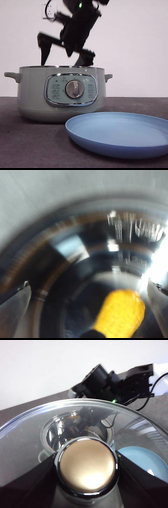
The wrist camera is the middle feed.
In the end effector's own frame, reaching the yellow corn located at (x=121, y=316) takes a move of 30 mm to the right, 42 mm down and 14 mm forward.
